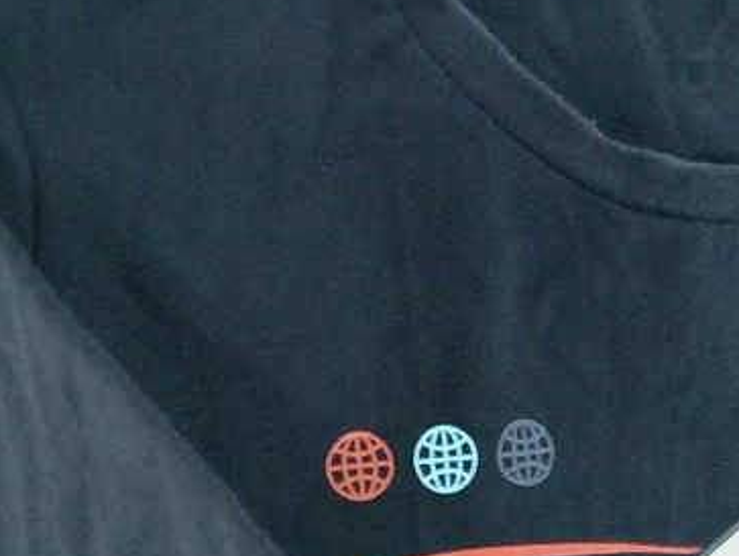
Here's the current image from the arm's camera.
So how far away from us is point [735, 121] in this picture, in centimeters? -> 32
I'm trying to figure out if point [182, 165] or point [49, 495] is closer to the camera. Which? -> point [49, 495]
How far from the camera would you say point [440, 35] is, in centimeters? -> 29
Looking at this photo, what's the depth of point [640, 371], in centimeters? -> 28
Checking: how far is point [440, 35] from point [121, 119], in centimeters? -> 10
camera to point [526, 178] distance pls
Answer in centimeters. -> 28
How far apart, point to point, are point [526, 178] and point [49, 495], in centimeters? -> 16
